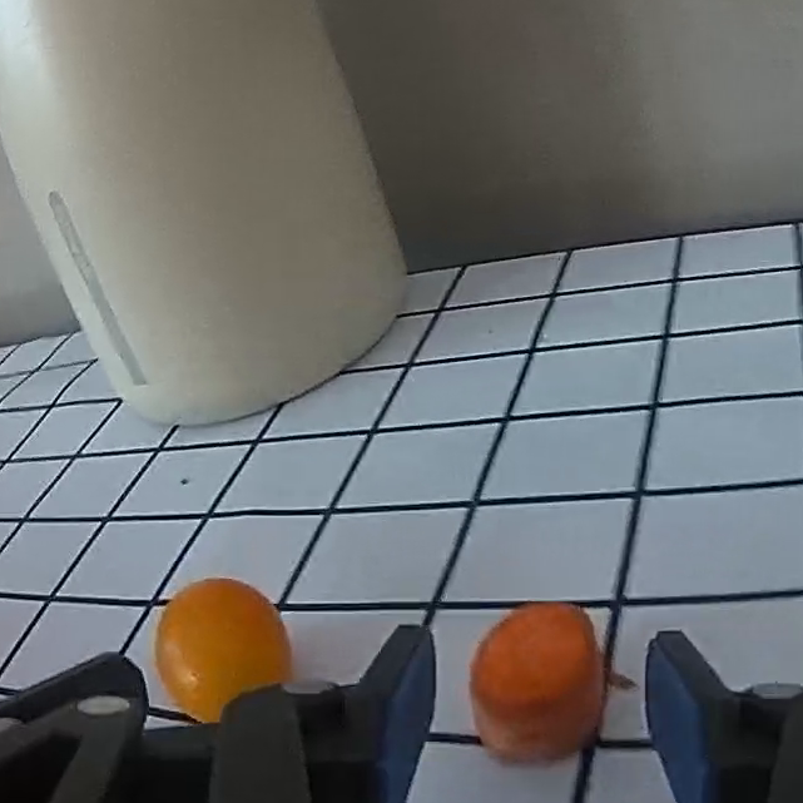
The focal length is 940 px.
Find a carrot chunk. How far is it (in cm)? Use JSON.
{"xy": [536, 683], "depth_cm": 17.5}
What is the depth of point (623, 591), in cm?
22.1
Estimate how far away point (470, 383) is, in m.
0.318
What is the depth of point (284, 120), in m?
0.301
